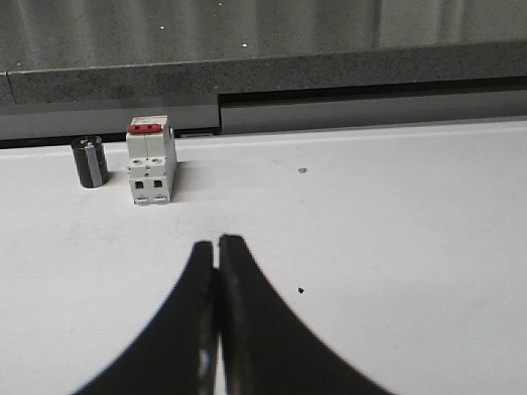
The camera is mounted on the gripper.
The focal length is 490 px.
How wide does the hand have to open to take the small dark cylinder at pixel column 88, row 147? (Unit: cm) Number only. 2.7
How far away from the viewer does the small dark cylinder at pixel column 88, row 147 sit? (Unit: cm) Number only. 48.3
